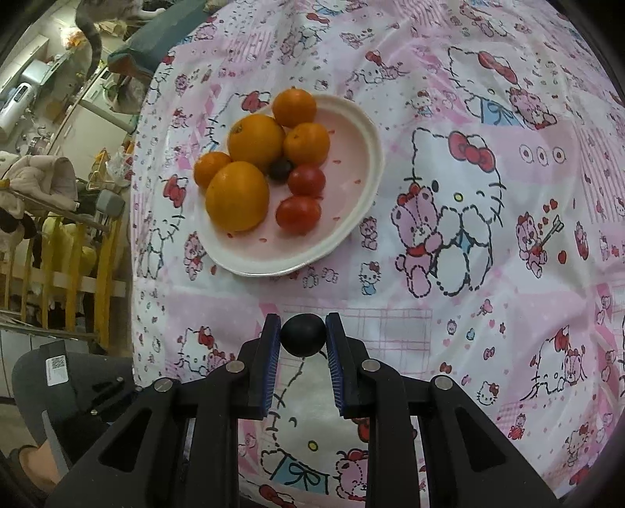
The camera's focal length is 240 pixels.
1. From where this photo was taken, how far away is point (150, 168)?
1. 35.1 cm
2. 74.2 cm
1
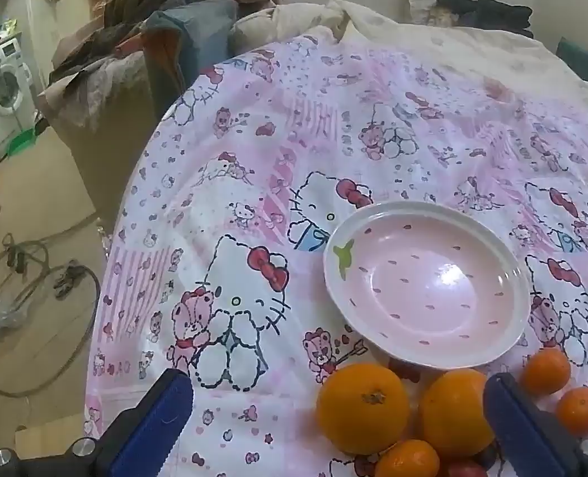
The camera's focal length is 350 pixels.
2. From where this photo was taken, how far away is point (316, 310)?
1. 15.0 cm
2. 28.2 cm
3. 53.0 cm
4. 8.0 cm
2
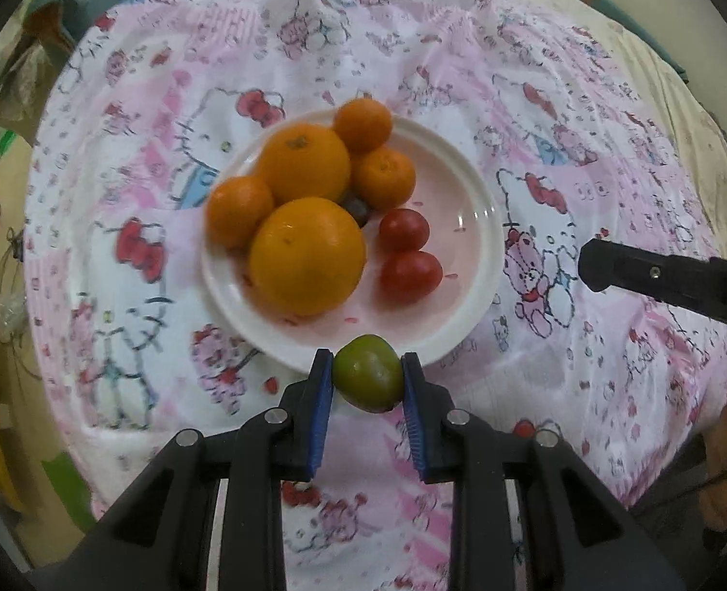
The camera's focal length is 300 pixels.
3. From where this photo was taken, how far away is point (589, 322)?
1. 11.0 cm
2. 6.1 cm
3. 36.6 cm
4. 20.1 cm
4
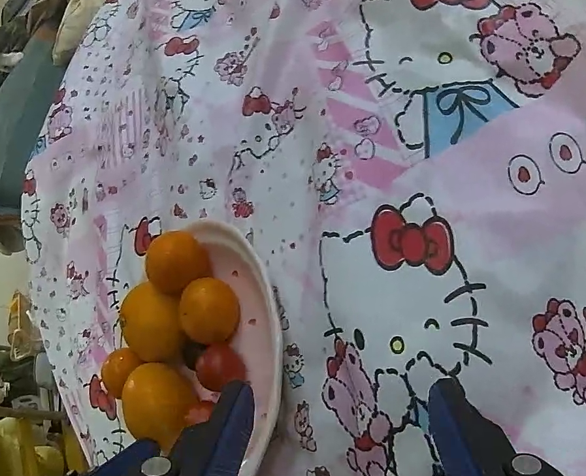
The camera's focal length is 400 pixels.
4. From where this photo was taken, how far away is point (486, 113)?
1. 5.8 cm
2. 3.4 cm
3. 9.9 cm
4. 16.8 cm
4
